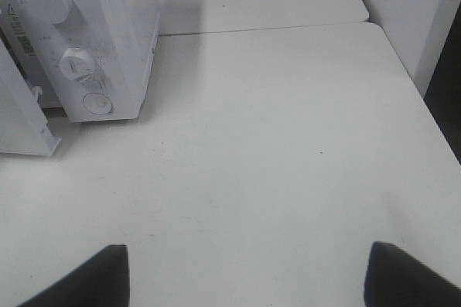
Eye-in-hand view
Operator: How far are you from the round button at (97, 104)? Measure from the fingertips.
a) 70.0 centimeters
b) 44.8 centimeters
c) 18.3 centimeters
d) 28.6 centimeters
Robot: b)
Operator: What is the distance that the fingertips are from the round knob at (78, 65)?
a) 23.3 centimeters
b) 40.5 centimeters
c) 70.7 centimeters
Robot: b)
